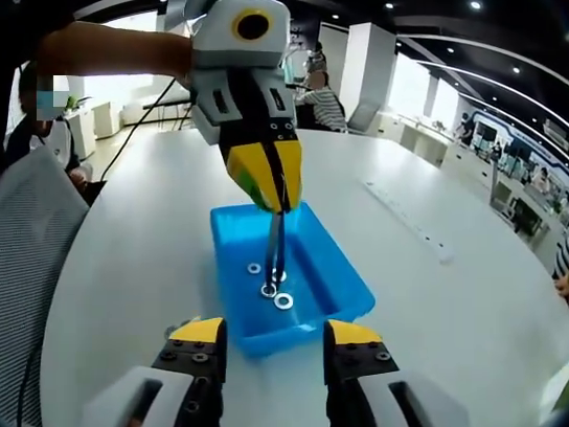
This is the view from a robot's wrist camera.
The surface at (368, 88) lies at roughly 138.6 inches from the camera.
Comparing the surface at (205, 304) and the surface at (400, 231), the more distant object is the surface at (400, 231).
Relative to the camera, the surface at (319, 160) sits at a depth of 22.7 inches.
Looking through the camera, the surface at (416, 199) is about 19.1 inches away.
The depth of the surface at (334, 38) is 129.8 inches.
